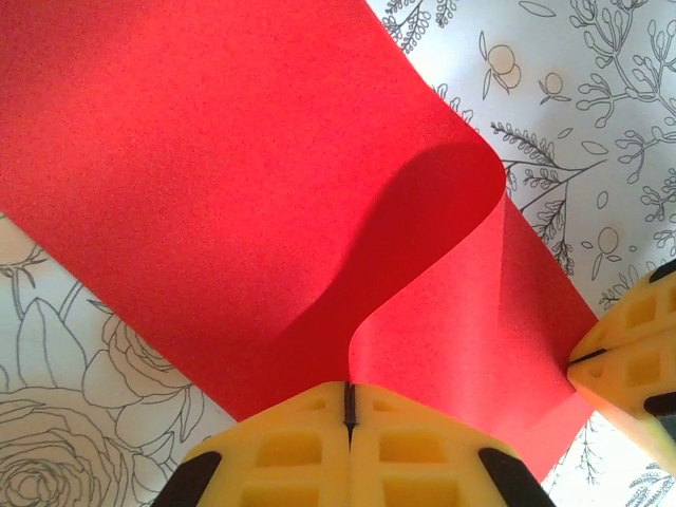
What depth would a depth sensor at the camera report for the surface at 453,48? A rough figure will do.
Answer:
Approximately 0.12m
Distance of the surface at 261,319 relative to the surface at 213,16? A rough figure will do.
Answer:
Approximately 0.07m
Estimate the distance between the camera and the surface at 138,129. A rough figure will do.
Answer:
Approximately 0.09m
Compute the depth of the surface at 45,235 in camera coordinates. A rough figure will do.
Answer:
Approximately 0.09m
